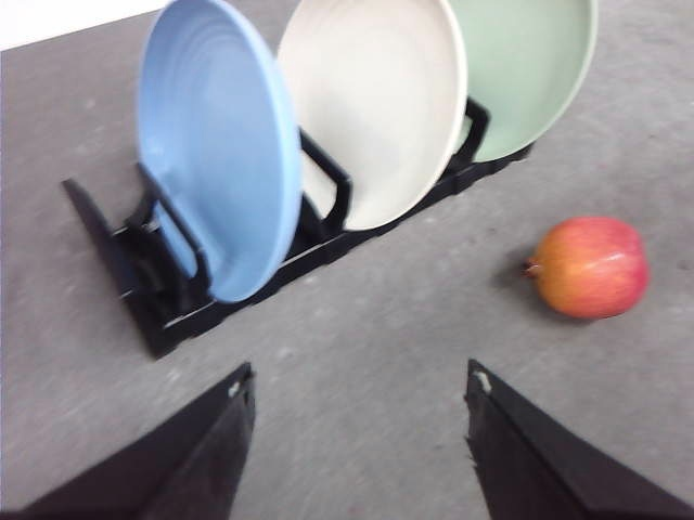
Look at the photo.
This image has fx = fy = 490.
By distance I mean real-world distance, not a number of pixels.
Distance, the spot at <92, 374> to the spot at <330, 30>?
330 millimeters
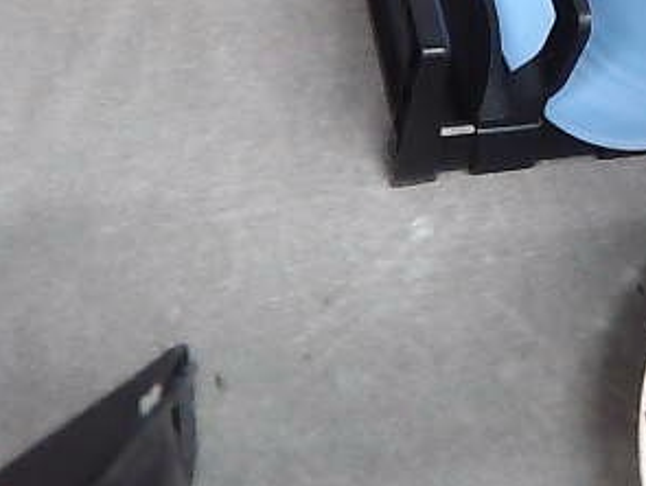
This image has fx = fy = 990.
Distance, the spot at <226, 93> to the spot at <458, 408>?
143 millimeters
